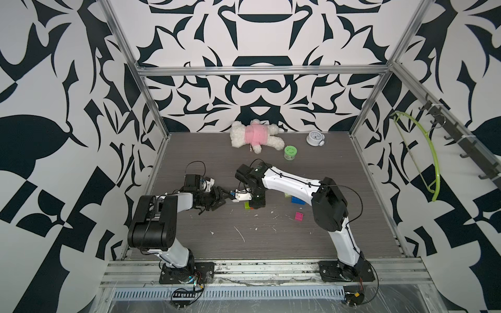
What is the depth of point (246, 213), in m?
0.906
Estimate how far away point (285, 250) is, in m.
0.810
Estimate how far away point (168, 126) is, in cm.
123.7
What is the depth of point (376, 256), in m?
0.794
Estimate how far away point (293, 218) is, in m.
0.889
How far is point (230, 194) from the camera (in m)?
0.803
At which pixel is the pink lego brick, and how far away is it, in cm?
(298, 216), 87.9 cm
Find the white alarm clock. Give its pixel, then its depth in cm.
(315, 138), 116.0 cm
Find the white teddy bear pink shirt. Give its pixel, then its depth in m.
(255, 134), 1.098 m
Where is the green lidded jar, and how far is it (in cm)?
(290, 151), 107.9 cm
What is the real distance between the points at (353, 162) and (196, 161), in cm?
85.9
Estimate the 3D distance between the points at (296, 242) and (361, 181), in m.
0.518
